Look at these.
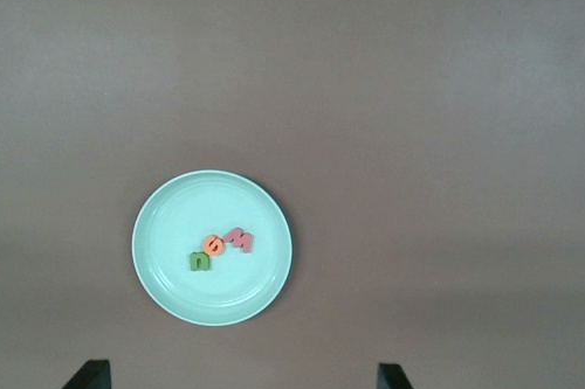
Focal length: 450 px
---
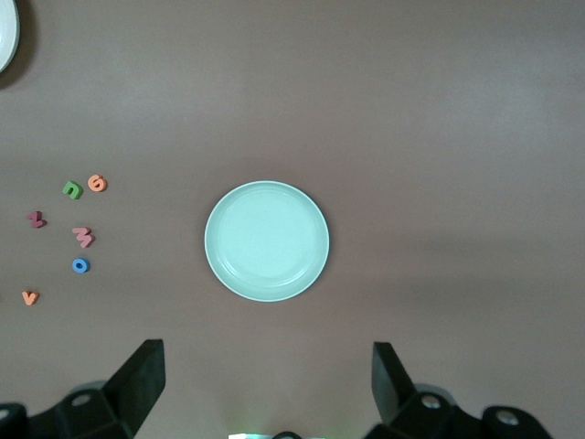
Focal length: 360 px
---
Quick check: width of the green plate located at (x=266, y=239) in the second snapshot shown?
20.1 centimeters
